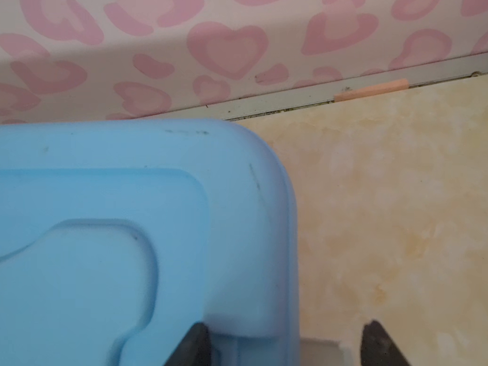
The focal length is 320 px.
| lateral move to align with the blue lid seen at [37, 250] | Left: 9.2 cm |
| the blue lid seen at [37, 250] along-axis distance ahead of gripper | 3.1 cm |
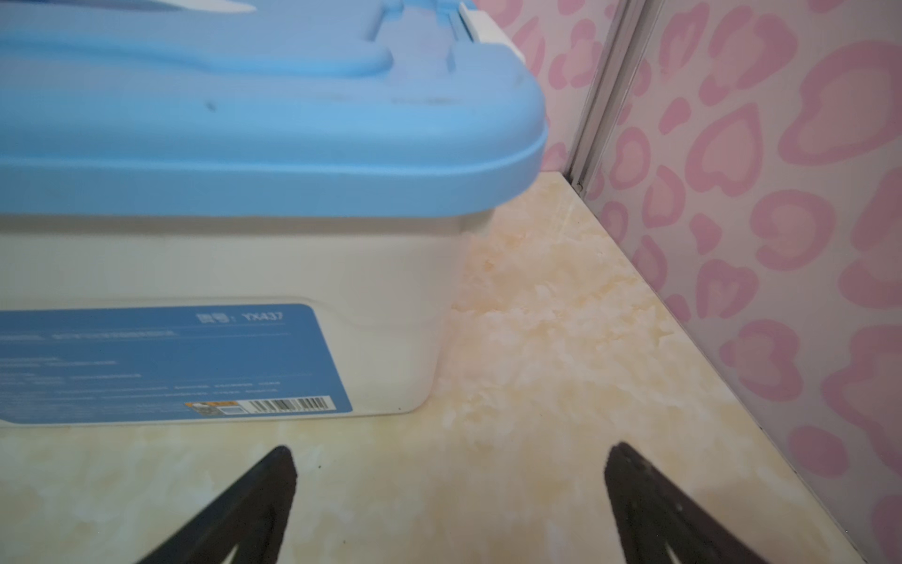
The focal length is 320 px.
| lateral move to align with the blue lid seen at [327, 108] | Left: 2.3 cm |
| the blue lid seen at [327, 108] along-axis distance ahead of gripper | 0.8 cm |
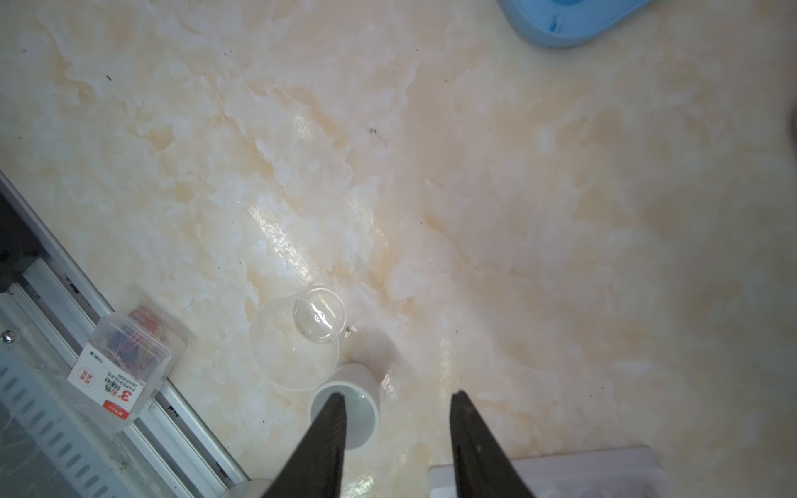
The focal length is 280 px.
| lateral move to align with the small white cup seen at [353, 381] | Left: 2.5 cm |
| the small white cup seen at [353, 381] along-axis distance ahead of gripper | 5.8 cm |
